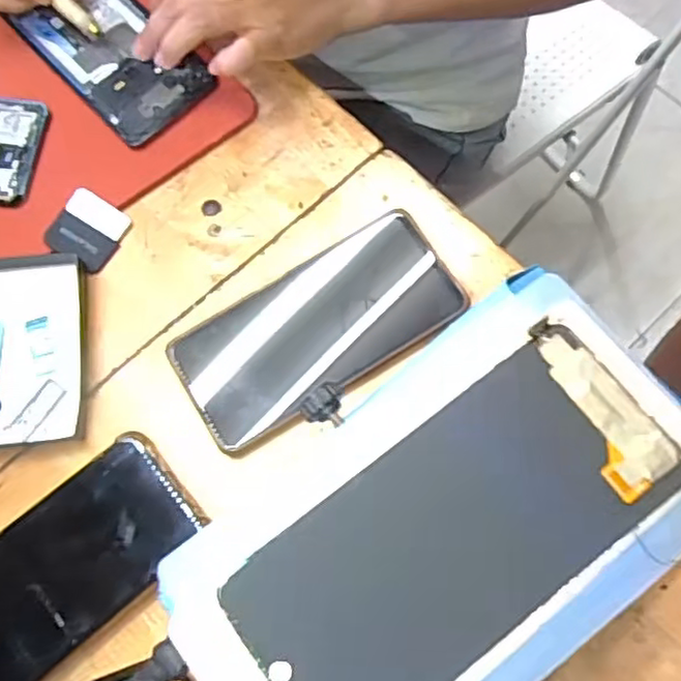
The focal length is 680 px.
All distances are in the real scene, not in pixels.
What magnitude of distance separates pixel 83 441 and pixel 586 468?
27.3 centimetres

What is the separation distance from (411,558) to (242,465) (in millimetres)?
163

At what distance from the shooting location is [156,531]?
362 mm

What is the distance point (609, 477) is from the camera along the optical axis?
241mm

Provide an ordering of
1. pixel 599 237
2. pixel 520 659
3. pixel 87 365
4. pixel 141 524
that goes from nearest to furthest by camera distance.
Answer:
pixel 520 659
pixel 141 524
pixel 87 365
pixel 599 237

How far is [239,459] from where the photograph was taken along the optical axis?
382mm

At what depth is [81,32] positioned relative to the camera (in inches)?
17.20

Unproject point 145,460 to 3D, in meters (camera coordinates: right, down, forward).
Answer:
(-0.106, 0.065, 0.372)

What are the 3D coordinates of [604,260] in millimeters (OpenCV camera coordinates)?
(445, -135, 1147)

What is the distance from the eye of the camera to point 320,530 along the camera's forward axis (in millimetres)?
241

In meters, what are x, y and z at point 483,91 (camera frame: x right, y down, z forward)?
(0.128, -0.222, 0.609)

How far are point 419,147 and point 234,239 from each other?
26.4 cm

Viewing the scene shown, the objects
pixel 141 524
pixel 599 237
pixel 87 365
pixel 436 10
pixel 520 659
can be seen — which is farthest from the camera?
pixel 599 237

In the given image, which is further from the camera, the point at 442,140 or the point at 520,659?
the point at 442,140

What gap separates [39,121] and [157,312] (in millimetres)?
146

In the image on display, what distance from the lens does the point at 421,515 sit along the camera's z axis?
24.3cm

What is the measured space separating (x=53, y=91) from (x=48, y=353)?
6.81 inches

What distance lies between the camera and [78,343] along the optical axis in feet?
1.31

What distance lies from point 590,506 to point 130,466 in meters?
0.24

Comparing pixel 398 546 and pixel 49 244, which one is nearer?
pixel 398 546

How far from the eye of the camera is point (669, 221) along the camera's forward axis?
1.15 m

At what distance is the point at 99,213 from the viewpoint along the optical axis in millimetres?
416

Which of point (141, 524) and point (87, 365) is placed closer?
point (141, 524)
